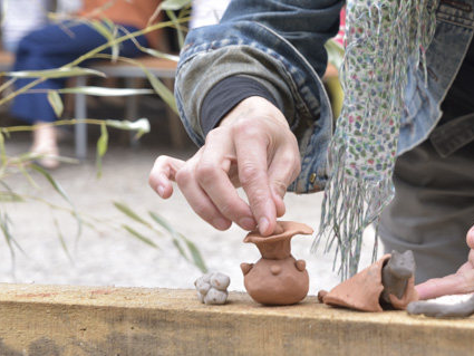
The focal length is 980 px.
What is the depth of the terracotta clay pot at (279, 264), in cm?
122.9
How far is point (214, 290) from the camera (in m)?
1.239
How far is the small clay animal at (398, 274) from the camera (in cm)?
116.4
